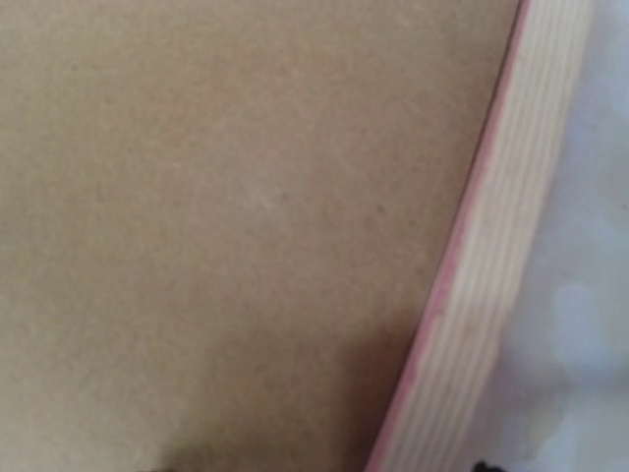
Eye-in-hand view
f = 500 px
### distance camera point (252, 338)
9.8 cm

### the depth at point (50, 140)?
10.6 cm

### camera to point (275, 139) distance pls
10.3 cm

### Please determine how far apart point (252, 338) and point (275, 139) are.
4.1 cm

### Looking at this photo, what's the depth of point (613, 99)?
11.1 cm

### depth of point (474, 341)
8.8 cm

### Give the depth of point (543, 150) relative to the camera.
9.2 cm

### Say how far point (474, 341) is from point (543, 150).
4.0 cm

